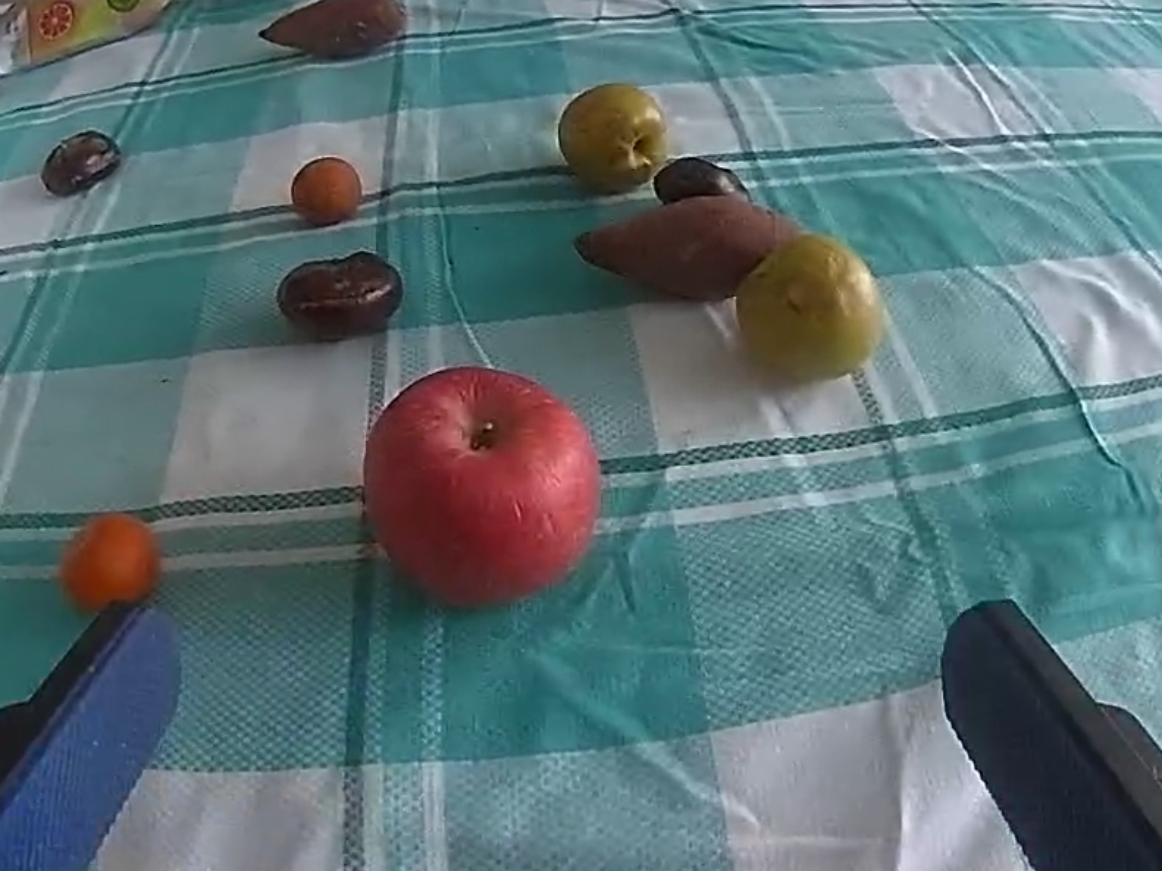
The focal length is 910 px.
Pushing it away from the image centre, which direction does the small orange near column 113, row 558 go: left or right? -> Left
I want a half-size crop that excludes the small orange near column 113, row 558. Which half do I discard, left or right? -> Left
